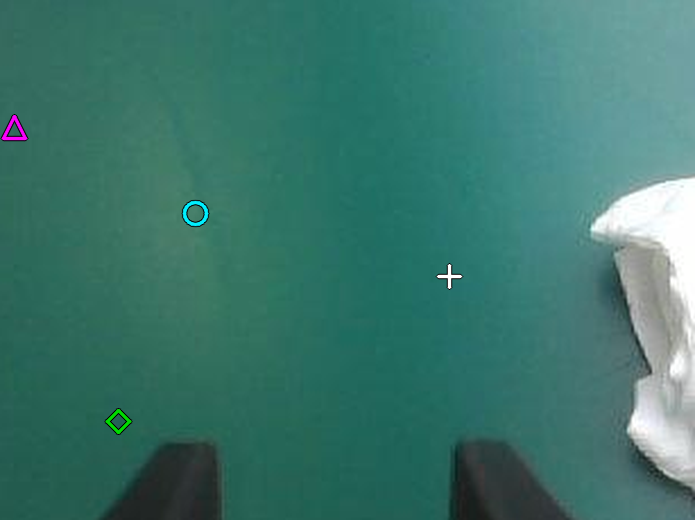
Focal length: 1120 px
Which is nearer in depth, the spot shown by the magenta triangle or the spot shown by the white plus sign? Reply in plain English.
Depth-wise, of the spot shown by the magenta triangle and the spot shown by the white plus sign, the nearer is the spot shown by the white plus sign.
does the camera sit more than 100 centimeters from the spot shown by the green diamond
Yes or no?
No.
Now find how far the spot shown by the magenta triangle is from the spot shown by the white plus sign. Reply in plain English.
The straight-line distance between the spot shown by the white plus sign and the spot shown by the magenta triangle is 24.5 centimeters.
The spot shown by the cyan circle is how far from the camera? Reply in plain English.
The image puts the spot shown by the cyan circle at a depth of 52.1 centimeters.
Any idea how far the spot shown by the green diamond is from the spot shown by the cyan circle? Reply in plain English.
The direct distance between the spot shown by the green diamond and the spot shown by the cyan circle works out to 10.2 centimeters.
